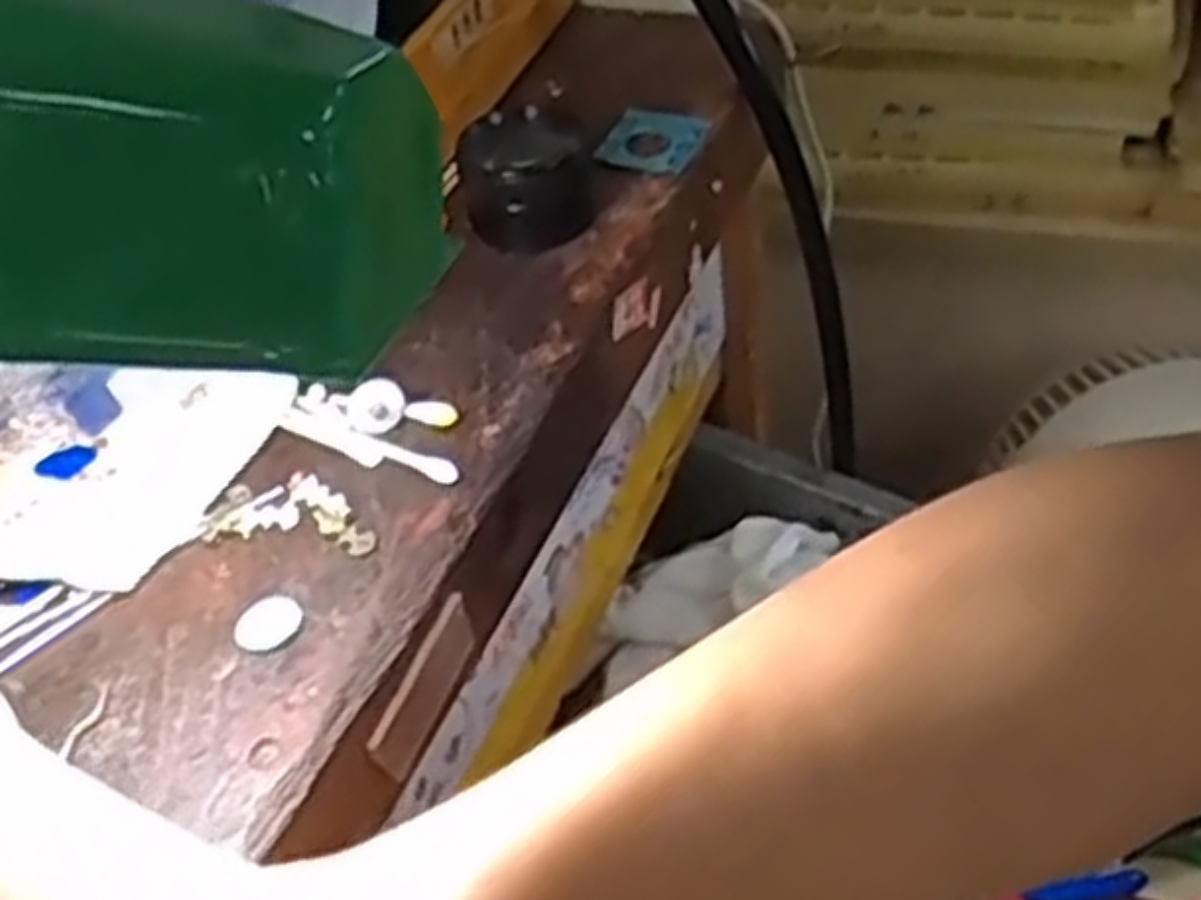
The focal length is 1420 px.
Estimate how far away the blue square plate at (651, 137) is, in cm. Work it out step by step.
Opposite edges: (608, 133), (701, 150)
True span: about 3.2 cm
Span in pixels = sqrt((701 - 608)^2 + (150 - 133)^2) = 95 px
Distance from the camera = focal length * true span / span in pixels = 1420 * 3.2 / 95 = 47.8 cm
